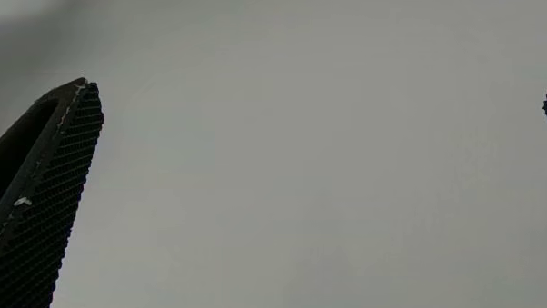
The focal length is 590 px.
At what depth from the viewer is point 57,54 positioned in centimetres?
40.4

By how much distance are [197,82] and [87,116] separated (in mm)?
262

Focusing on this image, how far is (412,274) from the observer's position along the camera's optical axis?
0.272 meters

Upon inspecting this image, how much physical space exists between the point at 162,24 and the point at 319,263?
0.755 ft

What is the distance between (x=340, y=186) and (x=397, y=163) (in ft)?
0.113

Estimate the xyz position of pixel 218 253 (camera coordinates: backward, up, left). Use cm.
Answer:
(-28.7, -4.8, 2.6)

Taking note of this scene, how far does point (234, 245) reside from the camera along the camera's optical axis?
0.290 m

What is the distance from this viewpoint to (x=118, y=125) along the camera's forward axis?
35.2cm

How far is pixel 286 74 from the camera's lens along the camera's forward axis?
0.375 meters

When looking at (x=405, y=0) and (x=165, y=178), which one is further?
(x=405, y=0)

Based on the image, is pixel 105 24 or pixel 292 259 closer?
pixel 292 259

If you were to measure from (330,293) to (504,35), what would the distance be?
0.731 ft

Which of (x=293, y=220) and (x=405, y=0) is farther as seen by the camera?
(x=405, y=0)

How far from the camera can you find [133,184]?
0.320m

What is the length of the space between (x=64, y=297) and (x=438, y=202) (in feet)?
0.609

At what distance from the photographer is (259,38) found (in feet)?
1.324

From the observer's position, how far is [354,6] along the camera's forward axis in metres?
0.423

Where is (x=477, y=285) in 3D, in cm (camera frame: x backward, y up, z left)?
(-26.7, -5.9, -9.1)

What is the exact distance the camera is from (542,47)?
37.5cm

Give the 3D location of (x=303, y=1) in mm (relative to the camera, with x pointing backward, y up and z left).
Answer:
(-432, 113, -22)

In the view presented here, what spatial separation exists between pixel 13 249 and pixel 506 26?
37.7 centimetres
